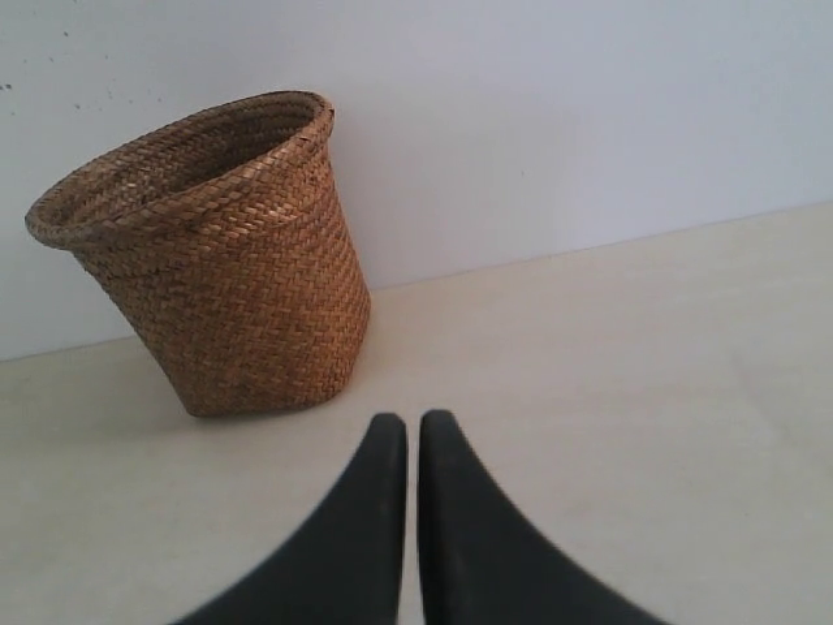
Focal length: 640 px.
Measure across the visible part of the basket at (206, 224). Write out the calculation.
Actual span ≈ 31.5 cm
Edge pixels: (171, 124), (227, 413)
Apparent span = √((227 − 171)² + (413 − 124)²) = 294 px
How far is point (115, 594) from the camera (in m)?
0.47
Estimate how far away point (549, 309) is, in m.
0.64
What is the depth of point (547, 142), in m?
0.66
